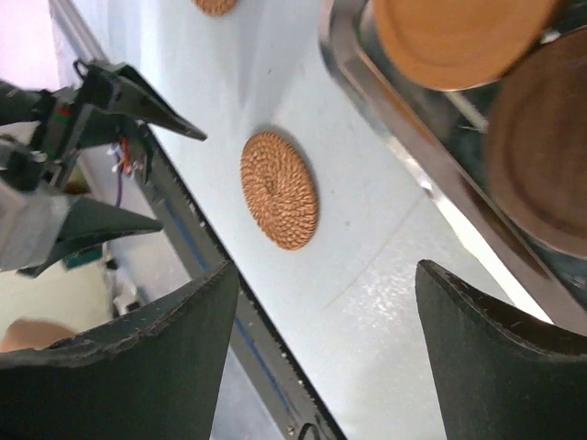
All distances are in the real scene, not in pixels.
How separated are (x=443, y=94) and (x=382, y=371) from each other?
8.16 inches

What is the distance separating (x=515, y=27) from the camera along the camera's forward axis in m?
0.149

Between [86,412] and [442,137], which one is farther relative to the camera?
[442,137]

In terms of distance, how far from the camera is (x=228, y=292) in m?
0.136

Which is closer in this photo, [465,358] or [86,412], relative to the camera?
[86,412]

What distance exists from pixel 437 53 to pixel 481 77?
0.081 ft

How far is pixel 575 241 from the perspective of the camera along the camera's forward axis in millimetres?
153

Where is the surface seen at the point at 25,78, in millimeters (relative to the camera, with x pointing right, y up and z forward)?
(-526, 279, 821)

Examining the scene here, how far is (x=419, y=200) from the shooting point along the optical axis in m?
0.222

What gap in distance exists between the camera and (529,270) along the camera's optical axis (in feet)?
0.586

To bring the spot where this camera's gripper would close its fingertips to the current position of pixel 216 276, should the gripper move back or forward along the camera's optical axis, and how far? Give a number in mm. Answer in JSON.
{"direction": "back", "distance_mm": 24}

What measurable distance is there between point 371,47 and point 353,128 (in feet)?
0.162

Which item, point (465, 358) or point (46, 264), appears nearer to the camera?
point (465, 358)

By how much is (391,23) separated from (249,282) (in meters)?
0.308

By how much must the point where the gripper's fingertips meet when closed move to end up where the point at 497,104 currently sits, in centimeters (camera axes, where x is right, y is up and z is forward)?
(7.6, 6.8, 1.4)

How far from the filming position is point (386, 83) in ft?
0.707

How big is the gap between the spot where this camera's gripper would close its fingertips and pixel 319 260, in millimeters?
169

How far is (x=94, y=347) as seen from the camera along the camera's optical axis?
0.071 meters

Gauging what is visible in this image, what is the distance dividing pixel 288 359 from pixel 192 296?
33.4cm

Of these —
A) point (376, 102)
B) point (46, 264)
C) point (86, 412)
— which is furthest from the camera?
point (46, 264)

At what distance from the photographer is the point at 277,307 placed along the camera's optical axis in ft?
1.309

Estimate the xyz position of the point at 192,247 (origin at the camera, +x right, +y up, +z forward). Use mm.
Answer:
(-130, -35, 525)

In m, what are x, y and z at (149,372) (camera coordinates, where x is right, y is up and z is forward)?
(-0.028, -0.029, 0.078)

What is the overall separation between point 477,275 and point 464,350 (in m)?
0.127

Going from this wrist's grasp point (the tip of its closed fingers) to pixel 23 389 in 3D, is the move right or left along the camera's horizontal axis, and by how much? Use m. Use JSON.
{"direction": "left", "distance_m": 0.046}

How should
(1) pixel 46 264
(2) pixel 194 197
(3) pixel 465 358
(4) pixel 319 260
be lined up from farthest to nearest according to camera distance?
(2) pixel 194 197
(4) pixel 319 260
(1) pixel 46 264
(3) pixel 465 358

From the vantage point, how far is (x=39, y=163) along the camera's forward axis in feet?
0.639
